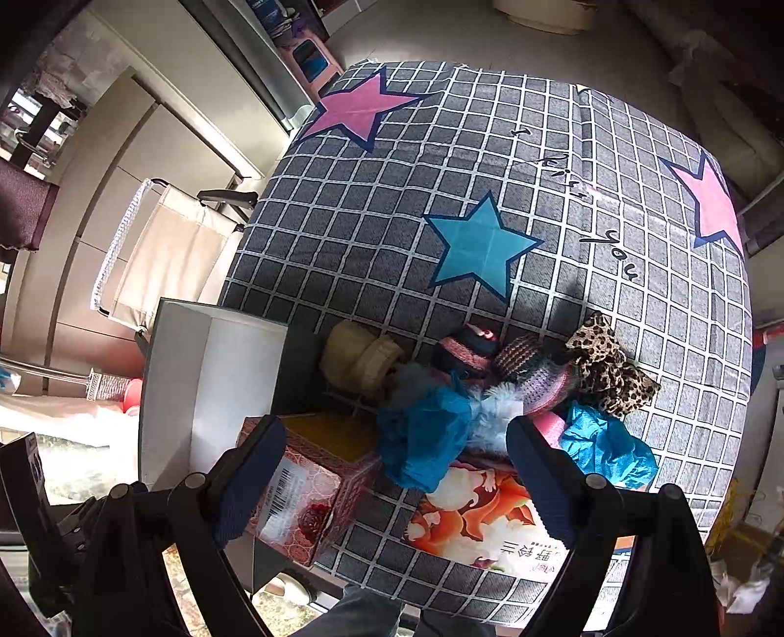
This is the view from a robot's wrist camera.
I'd like to know the width of the blue gauzy cloth located at (423,439). (in metres) Answer in JSON.
Answer:
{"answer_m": 0.068}
